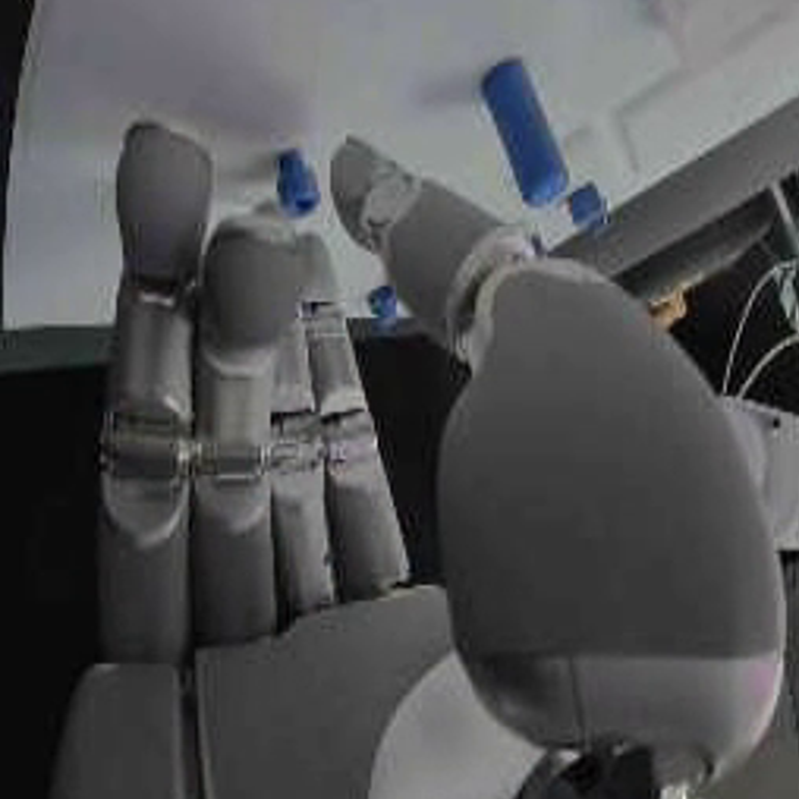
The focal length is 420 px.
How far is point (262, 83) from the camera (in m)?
0.10
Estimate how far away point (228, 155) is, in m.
0.12
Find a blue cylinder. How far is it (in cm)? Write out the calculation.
Location: (530, 143)
Opposite edges: (499, 63), (551, 201)
Span in pixels = √((551 − 499)² + (201 − 63)²) = 147 px
Real span ≈ 4.2 cm
Depth = focal length × real span ÷ span in pixels = 420 × 4.2 ÷ 147 = 12.0 cm
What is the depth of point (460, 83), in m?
0.14
